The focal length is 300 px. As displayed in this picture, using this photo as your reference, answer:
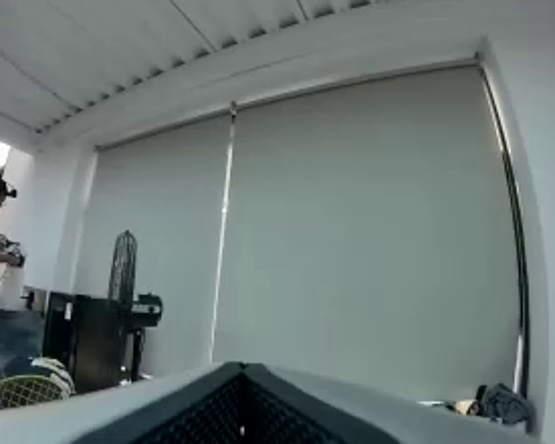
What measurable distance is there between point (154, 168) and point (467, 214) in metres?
2.19

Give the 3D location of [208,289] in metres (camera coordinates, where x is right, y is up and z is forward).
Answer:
(-0.434, -0.432, 1.894)

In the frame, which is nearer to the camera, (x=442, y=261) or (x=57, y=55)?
(x=442, y=261)

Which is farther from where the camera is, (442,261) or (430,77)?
(430,77)

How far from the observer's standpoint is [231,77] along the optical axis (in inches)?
77.55

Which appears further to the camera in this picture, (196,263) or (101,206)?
(101,206)

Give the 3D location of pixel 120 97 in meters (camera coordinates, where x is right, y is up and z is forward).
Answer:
(-1.370, 1.096, 2.384)

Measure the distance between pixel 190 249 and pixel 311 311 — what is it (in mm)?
919

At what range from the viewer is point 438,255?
1455 millimetres

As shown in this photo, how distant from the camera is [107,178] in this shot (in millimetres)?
2572

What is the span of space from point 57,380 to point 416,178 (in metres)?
2.10

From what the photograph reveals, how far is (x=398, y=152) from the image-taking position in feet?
5.40

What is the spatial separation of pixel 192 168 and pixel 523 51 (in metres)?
2.20

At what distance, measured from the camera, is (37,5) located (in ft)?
4.54

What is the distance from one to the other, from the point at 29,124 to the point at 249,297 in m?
3.22

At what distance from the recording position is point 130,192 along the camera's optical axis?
7.866ft

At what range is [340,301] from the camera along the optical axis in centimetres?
158.5

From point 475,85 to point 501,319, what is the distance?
1.29 m

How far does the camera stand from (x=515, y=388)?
1175 mm

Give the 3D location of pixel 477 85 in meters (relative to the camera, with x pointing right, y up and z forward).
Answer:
(1.170, 0.786, 1.544)

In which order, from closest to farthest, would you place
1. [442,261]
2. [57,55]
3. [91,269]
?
[442,261] → [57,55] → [91,269]

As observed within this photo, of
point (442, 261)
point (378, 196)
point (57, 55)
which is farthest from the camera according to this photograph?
point (57, 55)

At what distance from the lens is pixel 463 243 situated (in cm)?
142.2
